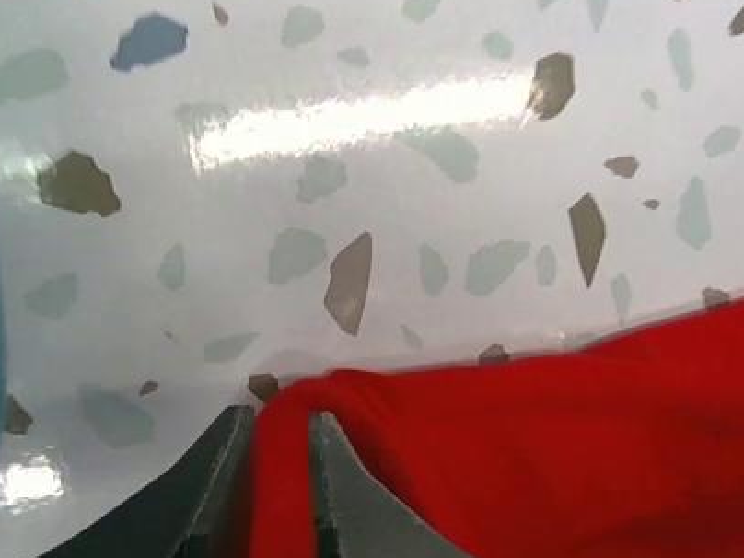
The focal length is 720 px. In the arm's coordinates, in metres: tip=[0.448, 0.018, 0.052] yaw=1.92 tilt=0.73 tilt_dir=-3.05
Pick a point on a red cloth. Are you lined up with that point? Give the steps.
Red cloth: pixel (719, 437)
Spot straight below the gripper: (248, 373)
Gap right in the image ≈ 0.149 m
Gap up in the image ≈ -0.027 m
Image right, in the arm's axes = (cos(yaw), sin(yaw)) = (cos(1.92), sin(1.92)) = (-0.342, 0.940)
Image up, in the arm's axes = (-sin(yaw), cos(yaw)) = (-0.940, -0.342)
Move = gap right × image right + gap up × image up = 0.149 × (-0.342, 0.940) + (-0.027) × (-0.940, -0.342) = (-0.026, 0.149) m
Goal = tip + move = (0.448, 0.018) + (-0.026, 0.149) = (0.422, 0.167) m
Length of the move = √((-0.026)² + 0.149²) = 0.151 m
Lined up (within 0.02 m)? 0.151 ≥ 0.02, so no
